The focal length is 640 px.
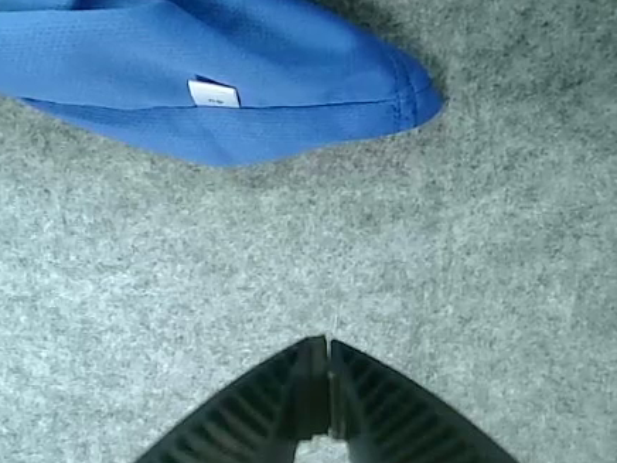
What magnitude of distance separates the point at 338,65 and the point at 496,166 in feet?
0.218

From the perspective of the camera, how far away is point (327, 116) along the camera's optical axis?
206 millimetres

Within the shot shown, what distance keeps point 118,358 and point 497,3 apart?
195mm

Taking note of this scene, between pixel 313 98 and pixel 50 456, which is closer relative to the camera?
pixel 313 98

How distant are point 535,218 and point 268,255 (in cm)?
9.8

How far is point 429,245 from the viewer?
22.8 cm

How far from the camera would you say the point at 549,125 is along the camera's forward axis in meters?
0.211

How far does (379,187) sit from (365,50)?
0.052 meters

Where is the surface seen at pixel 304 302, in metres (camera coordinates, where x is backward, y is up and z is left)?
(-0.242, -0.027, 0.001)

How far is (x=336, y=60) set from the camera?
0.193m

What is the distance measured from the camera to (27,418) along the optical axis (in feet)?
0.911

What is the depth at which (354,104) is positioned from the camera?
202 mm

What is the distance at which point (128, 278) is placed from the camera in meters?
0.255

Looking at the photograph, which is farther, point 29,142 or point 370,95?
point 29,142

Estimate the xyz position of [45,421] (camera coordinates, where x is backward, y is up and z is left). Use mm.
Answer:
(-276, -79, 109)

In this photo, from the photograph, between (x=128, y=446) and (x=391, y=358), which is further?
(x=128, y=446)

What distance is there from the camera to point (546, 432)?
0.756ft

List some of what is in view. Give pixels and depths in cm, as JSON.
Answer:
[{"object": "blue shirt", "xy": [169, 33], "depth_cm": 18.2}]
